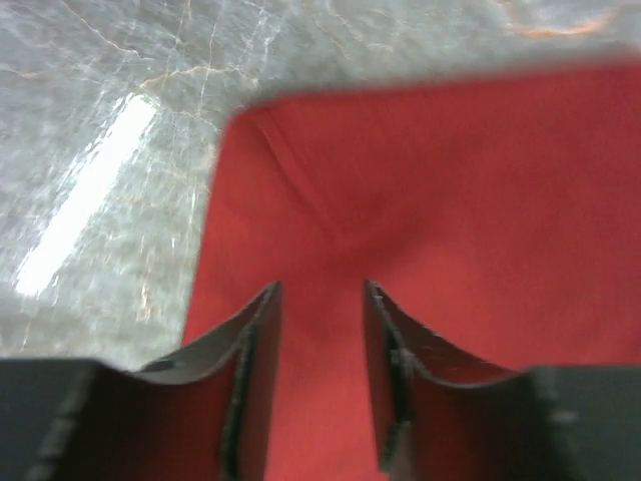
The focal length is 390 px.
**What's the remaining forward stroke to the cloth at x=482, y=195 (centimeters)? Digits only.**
12.6

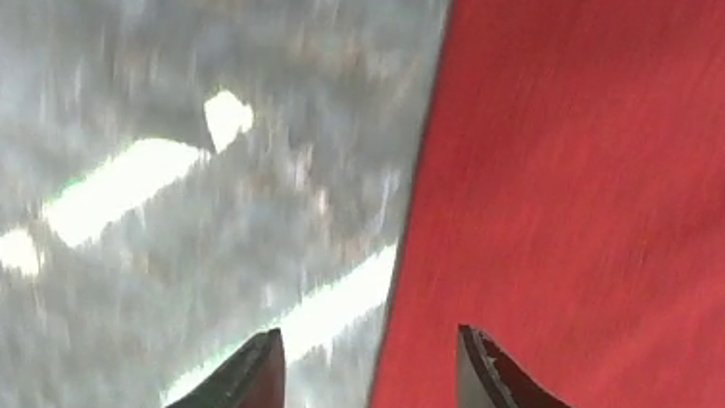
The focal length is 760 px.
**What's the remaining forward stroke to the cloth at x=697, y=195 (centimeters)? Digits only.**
9.0

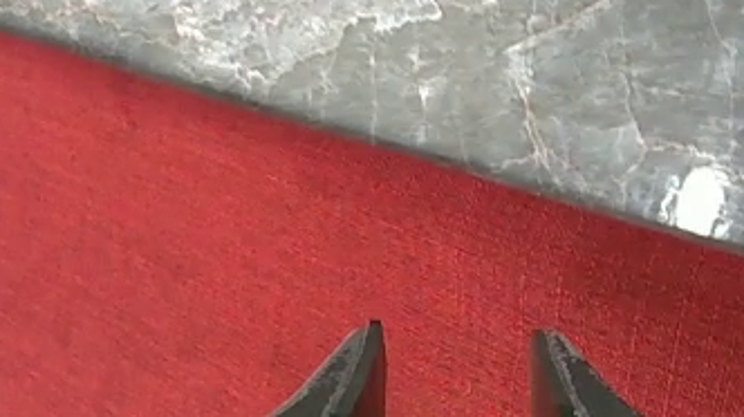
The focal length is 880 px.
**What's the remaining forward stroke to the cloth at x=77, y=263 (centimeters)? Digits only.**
9.8

